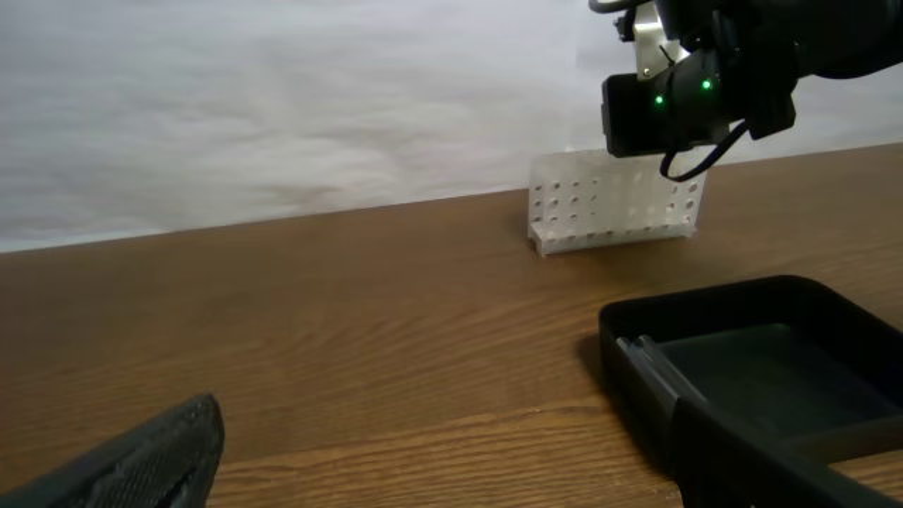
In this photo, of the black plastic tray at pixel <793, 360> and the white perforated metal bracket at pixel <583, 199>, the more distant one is the white perforated metal bracket.
